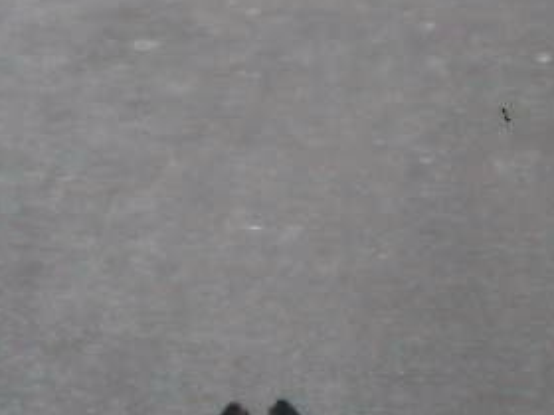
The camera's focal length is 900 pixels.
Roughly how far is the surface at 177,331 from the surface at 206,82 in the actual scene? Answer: The distance is about 8.3 inches.
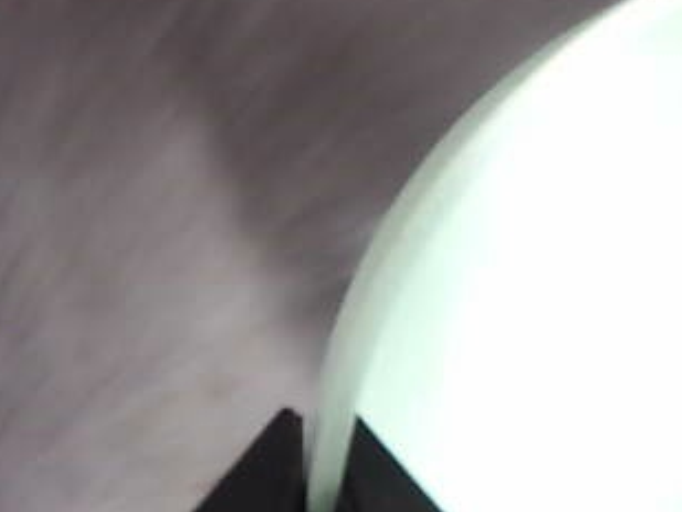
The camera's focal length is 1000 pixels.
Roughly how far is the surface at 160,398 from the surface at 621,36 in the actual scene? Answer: The distance is about 5.5 inches.
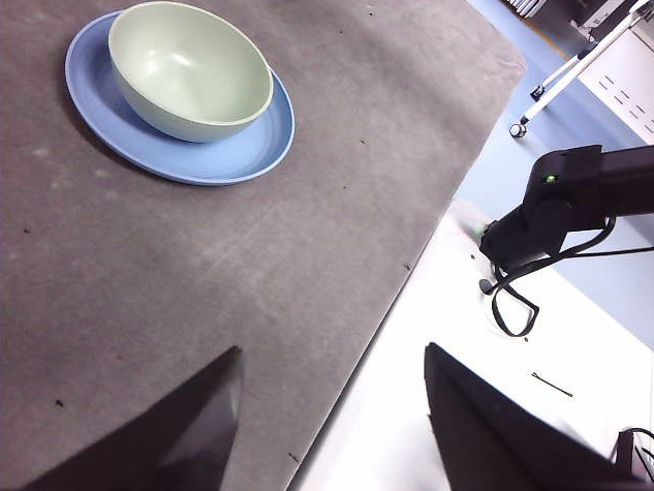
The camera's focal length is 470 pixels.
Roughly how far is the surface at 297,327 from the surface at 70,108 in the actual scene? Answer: The distance is about 10.3 inches.
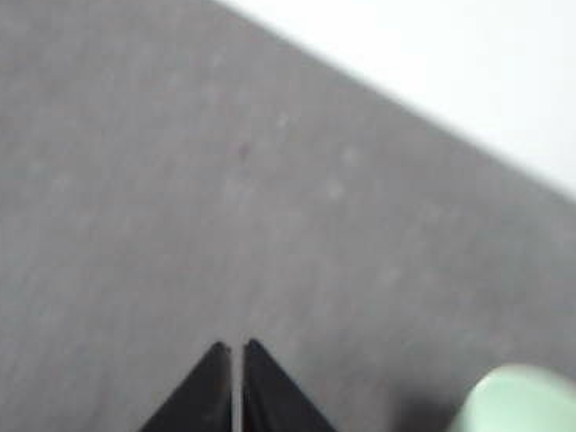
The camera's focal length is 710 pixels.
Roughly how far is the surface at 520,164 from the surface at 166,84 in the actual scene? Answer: The distance is about 18.4 inches.
